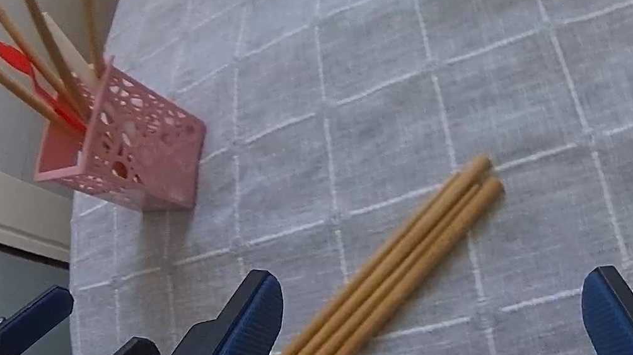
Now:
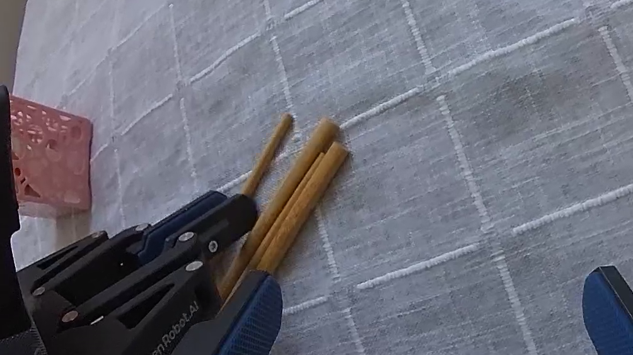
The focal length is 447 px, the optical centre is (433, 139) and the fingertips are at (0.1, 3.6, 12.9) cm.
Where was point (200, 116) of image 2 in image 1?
[347, 138]
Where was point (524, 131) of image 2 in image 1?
out of view
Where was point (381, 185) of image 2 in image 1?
[534, 222]
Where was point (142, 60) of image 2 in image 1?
[278, 74]
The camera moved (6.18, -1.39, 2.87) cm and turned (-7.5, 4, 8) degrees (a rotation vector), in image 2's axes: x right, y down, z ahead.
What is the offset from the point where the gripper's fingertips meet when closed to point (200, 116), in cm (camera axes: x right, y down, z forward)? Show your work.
In image 1: (347, 138)
Lens distortion: too large to triangulate
Depth by eye ≈ 22.9 cm
Right of the camera ≈ -13.2 cm
Down from the camera ≈ -1.3 cm
Offset = (right, down, depth) - fingertips = (-13.2, -1.3, 22.9) - (0.1, 3.6, 12.9) = (-13.3, -4.9, 10.0) cm
Is that point where the fingertips would close? no
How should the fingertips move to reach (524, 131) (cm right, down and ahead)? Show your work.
In image 1: out of view, so can't triangulate
Depth by eye ≈ 17.6 cm
Right of the camera = (x - centre x) * depth / focal length = (524 - 433) * 17.6 / 447 = 3.6 cm
Down from the camera = (y - centre y) * depth / focal length = (131 - 139) * 17.6 / 447 = -0.3 cm
Offset = (right, down, depth) - fingertips = (3.6, -0.3, 17.6) - (0.1, 3.6, 12.9) = (3.5, -3.9, 4.7) cm
Is that point where the fingertips would close? no
